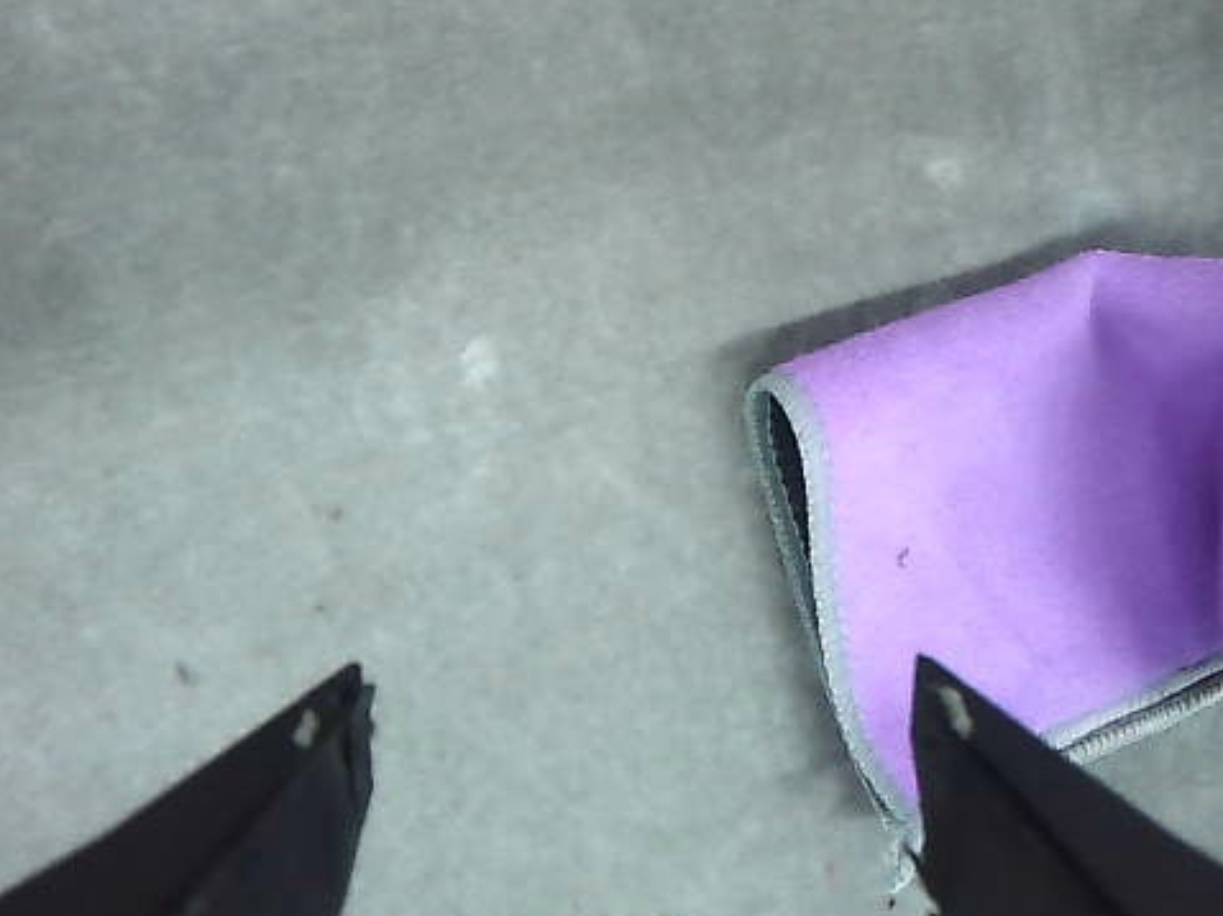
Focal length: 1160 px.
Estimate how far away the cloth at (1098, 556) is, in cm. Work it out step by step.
Real size ≈ 13.0 cm
Edges: (1078, 257), (1112, 747)
Size in pixels = sqrt((1112 - 1078)^2 + (747 - 257)^2) = 491 px
Distance = focal length * real size / size in pixels = 1160 * 13.0 / 491 = 30.7 cm
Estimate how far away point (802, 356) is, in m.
0.267
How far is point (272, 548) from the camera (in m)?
0.242
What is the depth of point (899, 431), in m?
0.265
